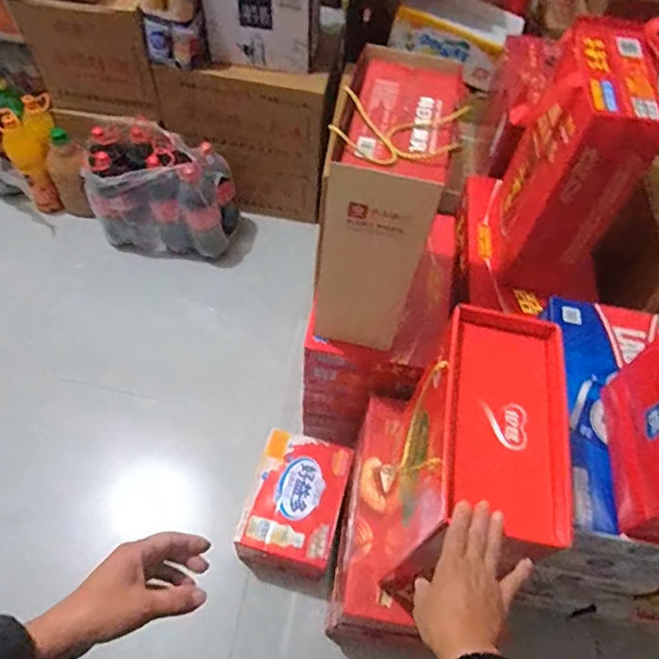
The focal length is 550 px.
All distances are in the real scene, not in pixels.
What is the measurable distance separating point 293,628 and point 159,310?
110.9cm

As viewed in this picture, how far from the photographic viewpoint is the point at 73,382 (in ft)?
6.67

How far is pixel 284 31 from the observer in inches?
57.16

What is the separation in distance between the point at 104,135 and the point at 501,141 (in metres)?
1.10

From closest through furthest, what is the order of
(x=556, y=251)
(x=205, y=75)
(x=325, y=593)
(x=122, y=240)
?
(x=556, y=251) → (x=325, y=593) → (x=205, y=75) → (x=122, y=240)

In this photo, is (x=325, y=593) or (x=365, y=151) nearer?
(x=365, y=151)

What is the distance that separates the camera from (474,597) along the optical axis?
0.49 metres

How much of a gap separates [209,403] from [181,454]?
214mm

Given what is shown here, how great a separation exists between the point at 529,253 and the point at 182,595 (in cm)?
87.4

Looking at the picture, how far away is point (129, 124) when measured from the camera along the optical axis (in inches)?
63.16

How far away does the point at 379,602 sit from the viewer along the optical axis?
92.3 centimetres

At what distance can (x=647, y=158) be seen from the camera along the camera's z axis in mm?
873

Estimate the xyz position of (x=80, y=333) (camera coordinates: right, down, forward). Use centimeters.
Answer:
(-89.3, 1.5, 199.0)

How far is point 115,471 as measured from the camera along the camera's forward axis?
2.06 m

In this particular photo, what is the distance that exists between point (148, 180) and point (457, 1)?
3.593 feet

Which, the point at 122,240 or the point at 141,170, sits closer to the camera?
the point at 141,170

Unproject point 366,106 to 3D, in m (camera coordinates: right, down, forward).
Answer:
(0.055, -0.330, 0.819)

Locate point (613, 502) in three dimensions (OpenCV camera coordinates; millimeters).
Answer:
(412, 251, 805)

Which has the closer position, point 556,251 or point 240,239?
point 556,251

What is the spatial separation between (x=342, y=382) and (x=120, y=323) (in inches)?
44.88

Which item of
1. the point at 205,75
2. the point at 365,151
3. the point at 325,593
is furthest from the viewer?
the point at 205,75

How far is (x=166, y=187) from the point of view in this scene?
1.57 metres

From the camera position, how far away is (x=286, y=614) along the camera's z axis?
127.0 centimetres
